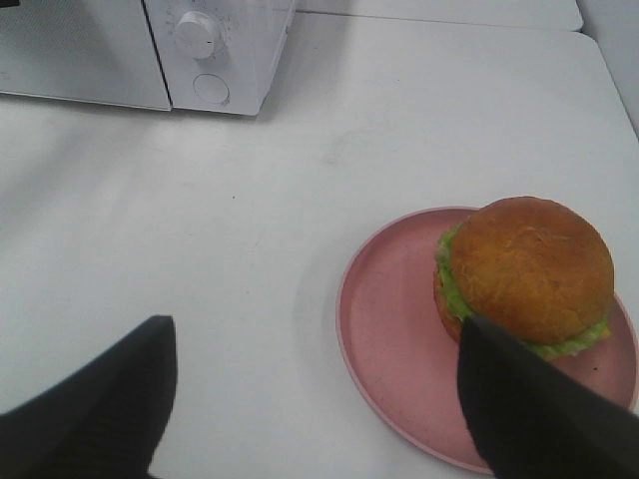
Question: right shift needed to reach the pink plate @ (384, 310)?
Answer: yes

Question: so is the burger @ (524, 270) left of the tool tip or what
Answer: no

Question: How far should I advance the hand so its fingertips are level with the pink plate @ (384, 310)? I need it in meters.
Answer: 0.228 meters

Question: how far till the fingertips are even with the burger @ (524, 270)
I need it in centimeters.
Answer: 16.9 centimeters

